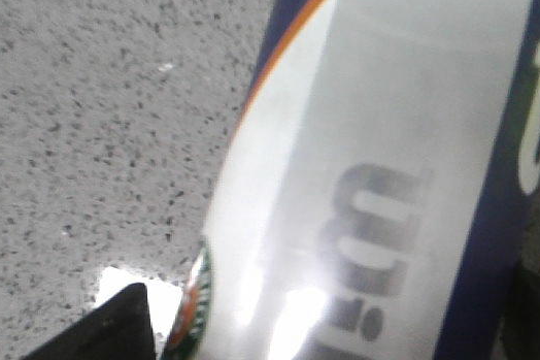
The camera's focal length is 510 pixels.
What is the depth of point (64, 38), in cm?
18.6
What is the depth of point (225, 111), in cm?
17.5
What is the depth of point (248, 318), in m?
0.092
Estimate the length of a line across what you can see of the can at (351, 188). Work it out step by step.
Real size: about 6.3 cm
Opposite edges: (227, 155), (521, 234)
Apparent size = sqrt((521 - 227)^2 + (234 - 155)^2) = 304 px
